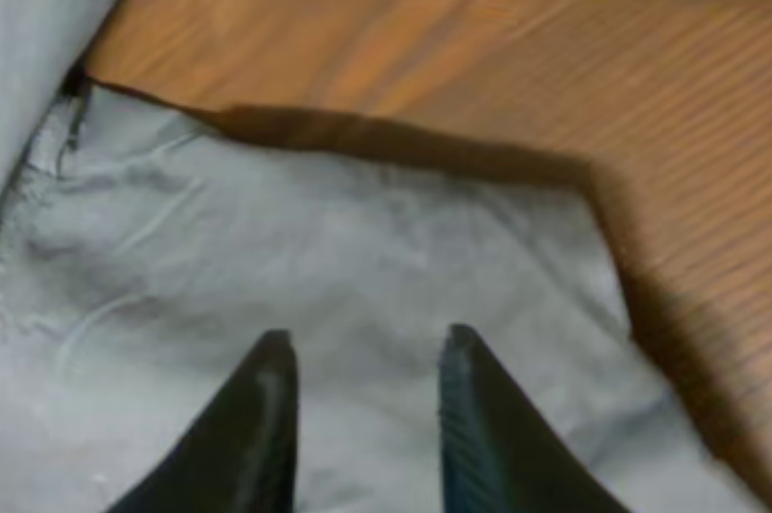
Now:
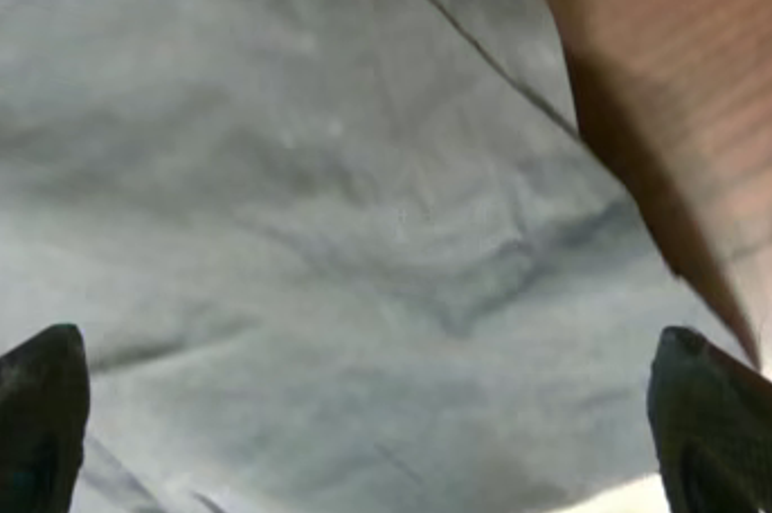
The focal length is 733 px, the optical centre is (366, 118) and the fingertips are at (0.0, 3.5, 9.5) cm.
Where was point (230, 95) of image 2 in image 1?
[360, 296]
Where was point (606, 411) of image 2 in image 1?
out of view
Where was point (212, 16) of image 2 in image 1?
[350, 235]
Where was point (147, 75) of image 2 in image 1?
[297, 276]
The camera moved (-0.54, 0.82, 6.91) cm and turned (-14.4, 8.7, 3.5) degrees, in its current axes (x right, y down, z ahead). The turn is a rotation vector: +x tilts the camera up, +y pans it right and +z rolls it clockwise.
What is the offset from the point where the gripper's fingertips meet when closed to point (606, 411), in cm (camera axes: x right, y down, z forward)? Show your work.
Same point in image 1: out of view, so can't triangulate
Depth ≈ 21.0 cm
Right of the camera = (x − centre x) × depth ÷ focal length = (606 − 366) × 21.0 ÷ 733 = 6.9 cm
Down from the camera = (y − centre y) × depth ÷ focal length = (411 − 118) × 21.0 ÷ 733 = 8.4 cm
From the fingertips = (right, down, depth) − fingertips = (6.9, 8.4, 21.0) − (0.0, 3.5, 9.5) = (6.9, 4.9, 11.5) cm
Between the fingers? no
